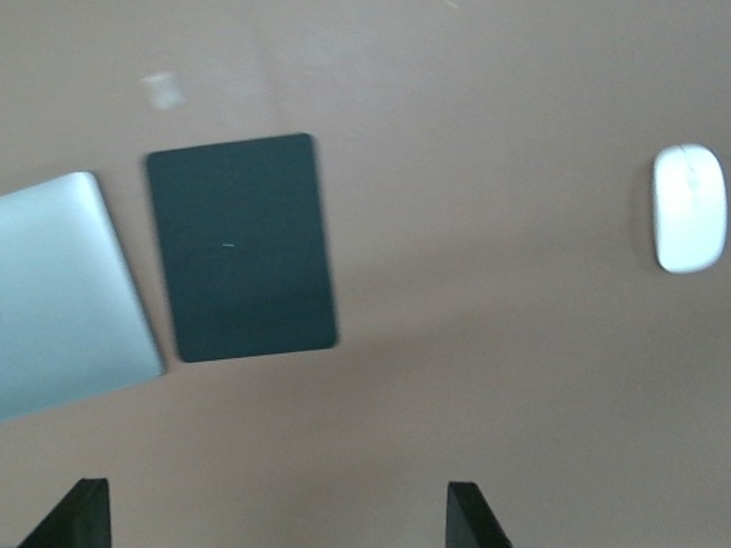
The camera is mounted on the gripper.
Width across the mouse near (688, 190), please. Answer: 2.6 in
